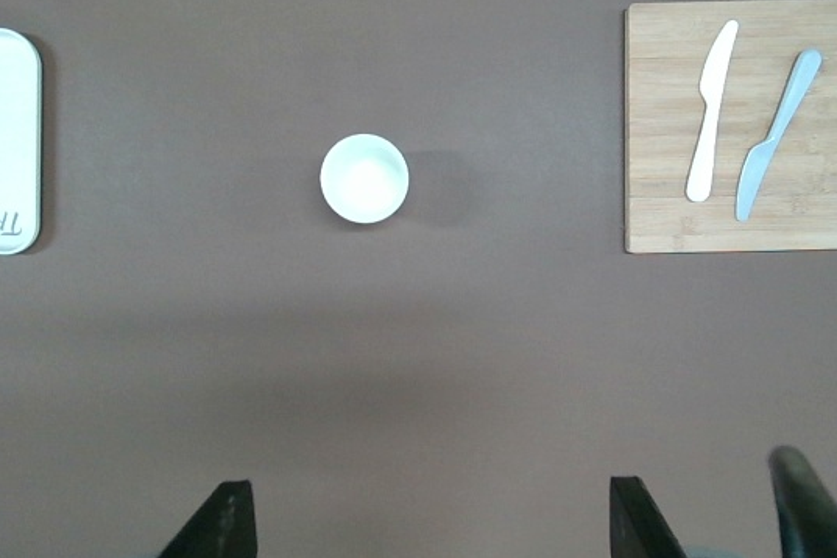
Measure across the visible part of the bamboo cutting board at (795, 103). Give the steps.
Actual size ≈ 23.7 cm
Endpoints: (793, 1), (798, 248)
Size in pixels = √((798 - 793)² + (248 - 1)²) = 247 px
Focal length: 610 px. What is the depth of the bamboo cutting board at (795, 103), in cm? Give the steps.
Depth = focal length × actual size / size in pixels = 610 × 23.7 / 247 = 58.5 cm
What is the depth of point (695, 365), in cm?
61.1
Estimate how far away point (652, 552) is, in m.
0.114
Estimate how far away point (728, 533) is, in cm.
62.4
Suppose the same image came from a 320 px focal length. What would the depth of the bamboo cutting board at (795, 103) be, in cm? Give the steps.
Depth = focal length × actual size / size in pixels = 320 × 23.7 / 247 = 30.7 cm
